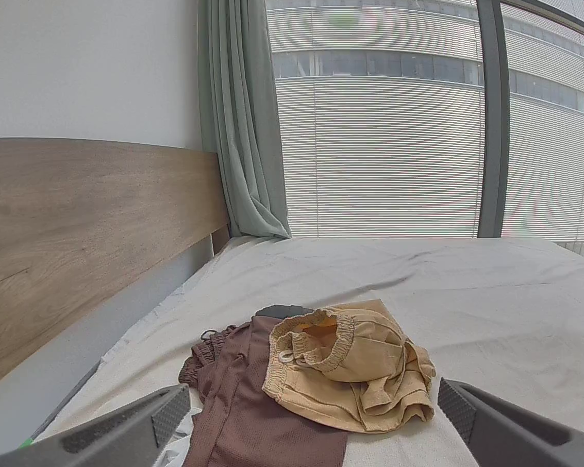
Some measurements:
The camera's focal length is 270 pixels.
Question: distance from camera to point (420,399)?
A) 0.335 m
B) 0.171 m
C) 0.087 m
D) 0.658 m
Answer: A) 0.335 m

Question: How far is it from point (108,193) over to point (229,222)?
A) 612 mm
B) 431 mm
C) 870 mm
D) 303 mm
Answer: C) 870 mm

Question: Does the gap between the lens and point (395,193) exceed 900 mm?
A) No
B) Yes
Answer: B) Yes

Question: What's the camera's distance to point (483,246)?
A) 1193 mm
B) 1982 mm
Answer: A) 1193 mm

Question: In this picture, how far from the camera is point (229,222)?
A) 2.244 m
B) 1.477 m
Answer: B) 1.477 m

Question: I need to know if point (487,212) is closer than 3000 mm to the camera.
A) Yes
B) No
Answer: A) Yes

